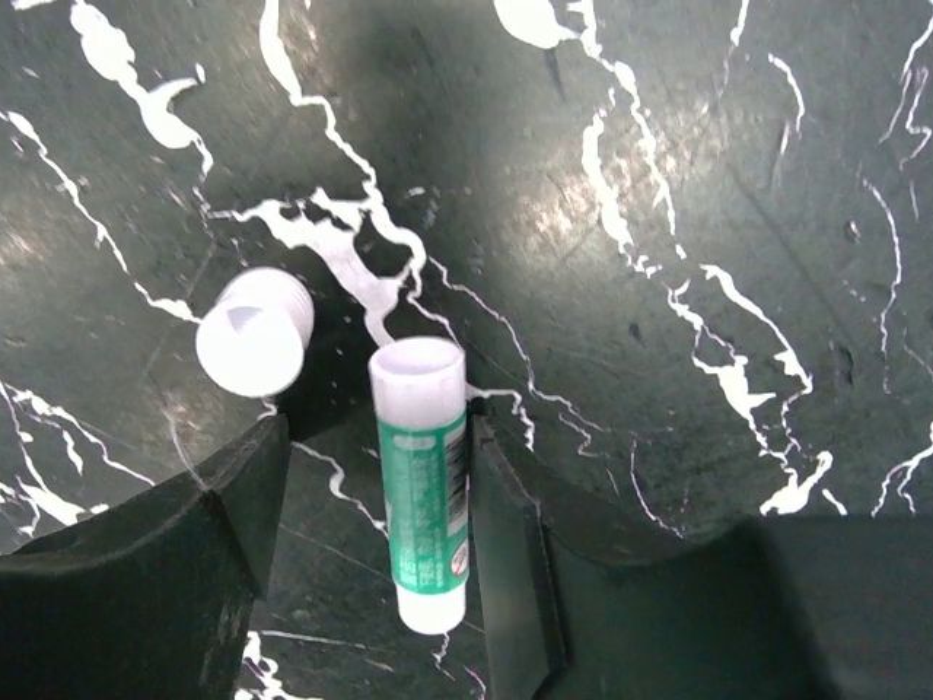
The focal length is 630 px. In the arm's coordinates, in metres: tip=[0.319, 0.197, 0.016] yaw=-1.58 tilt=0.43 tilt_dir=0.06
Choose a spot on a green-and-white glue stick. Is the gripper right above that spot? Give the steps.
Green-and-white glue stick: at (424, 490)
Going straight down, the gripper lands at: (374, 431)
Error right in the picture: about 0.012 m
Error up in the picture: about -0.005 m
Picture right, in the arm's axes = (cos(yaw), sin(yaw)) = (cos(-1.58), sin(-1.58)) = (-0.009, -1.000)
Picture up, in the arm's axes = (-sin(yaw), cos(yaw)) = (1.000, -0.009)
Move = error right * picture right + error up * picture up = 0.012 * (-0.009, -1.000) + (-0.005) * (1.000, -0.009) = (-0.005, -0.012) m
Target = tip + move = (0.319, 0.197) + (-0.005, -0.012) = (0.314, 0.185) m
Length of the move = sqrt((-0.005)^2 + (-0.012)^2) = 0.013 m
Lined up (within 0.02 m)? 0.013 < 0.02, so yes
